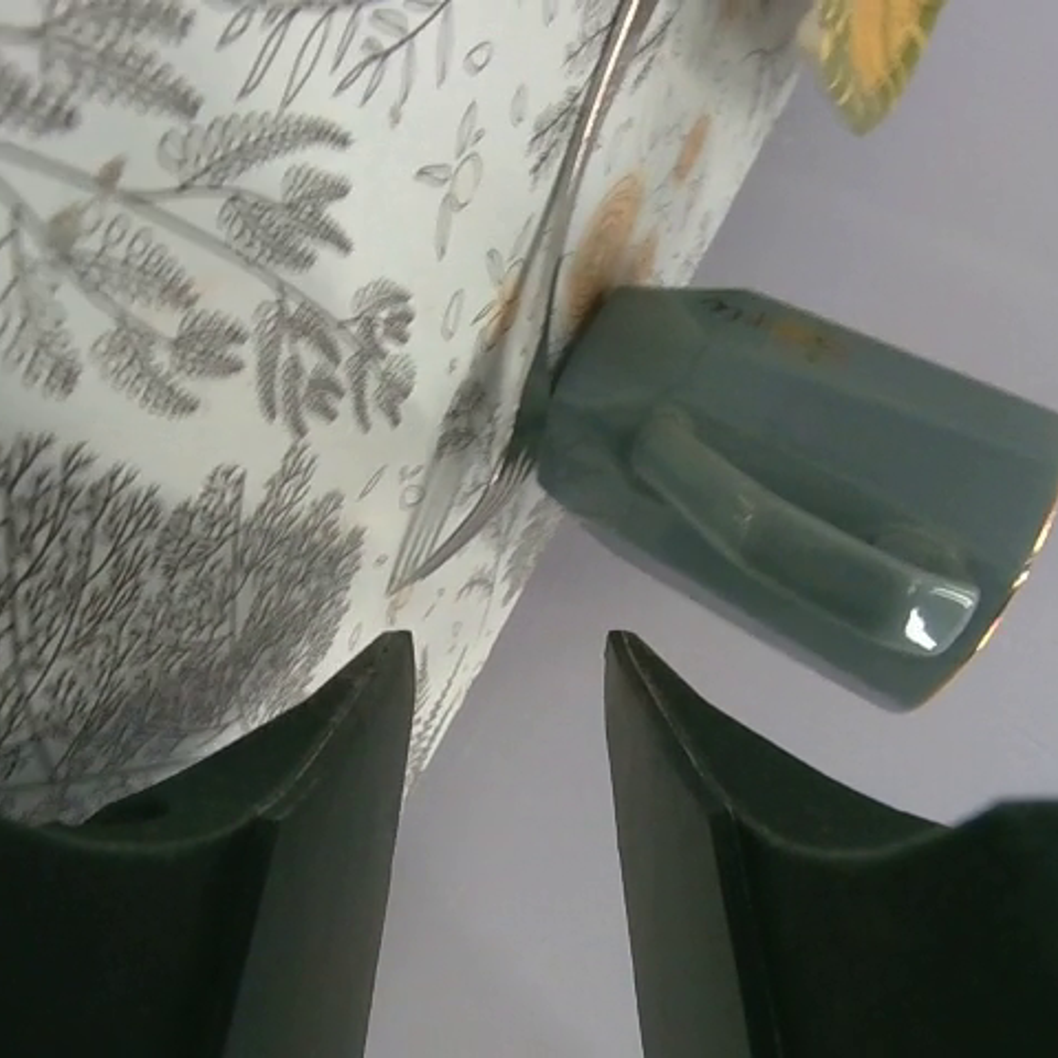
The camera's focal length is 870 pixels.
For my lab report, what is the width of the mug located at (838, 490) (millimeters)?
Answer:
72 millimeters
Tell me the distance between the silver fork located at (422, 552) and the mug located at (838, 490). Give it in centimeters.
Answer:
9.0 centimeters
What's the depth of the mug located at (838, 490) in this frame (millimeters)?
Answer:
183 millimeters
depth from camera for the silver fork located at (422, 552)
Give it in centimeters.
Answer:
19.1 centimeters
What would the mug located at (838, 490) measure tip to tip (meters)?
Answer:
0.111 meters
